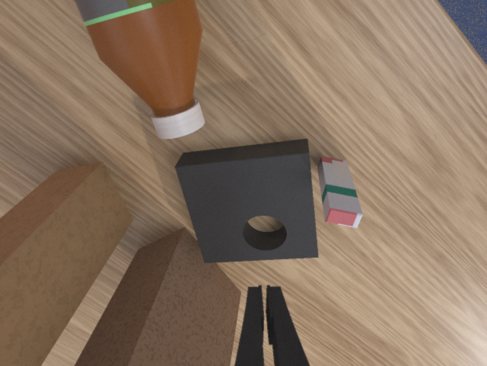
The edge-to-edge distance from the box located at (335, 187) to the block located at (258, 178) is 0.5 centimeters.
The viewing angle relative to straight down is 32°.
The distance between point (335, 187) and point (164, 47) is 12.4 centimeters.
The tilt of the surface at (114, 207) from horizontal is 90°.
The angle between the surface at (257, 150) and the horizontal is 90°.
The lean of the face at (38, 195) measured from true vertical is 0°.
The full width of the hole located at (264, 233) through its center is 3.3 centimeters.
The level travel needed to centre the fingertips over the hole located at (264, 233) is 5.0 centimeters.
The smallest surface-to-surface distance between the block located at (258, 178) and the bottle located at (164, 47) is 2.9 centimeters.
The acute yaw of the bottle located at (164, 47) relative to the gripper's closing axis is 76°.
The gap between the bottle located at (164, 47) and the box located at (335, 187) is 8.2 centimeters.
